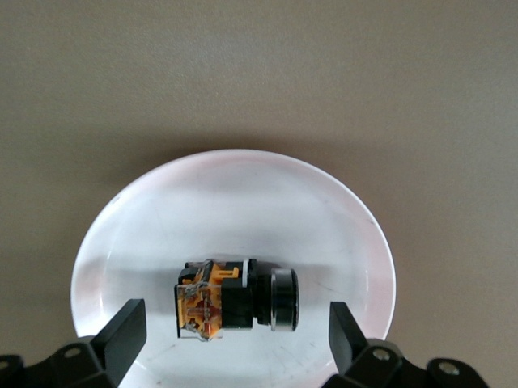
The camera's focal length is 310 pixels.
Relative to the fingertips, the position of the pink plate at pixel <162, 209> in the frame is higher.
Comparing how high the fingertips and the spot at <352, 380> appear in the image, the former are higher.
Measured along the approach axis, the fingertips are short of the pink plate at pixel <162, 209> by 20 mm.
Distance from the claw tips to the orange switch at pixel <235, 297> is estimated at 7 mm.
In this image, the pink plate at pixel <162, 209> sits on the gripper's left.
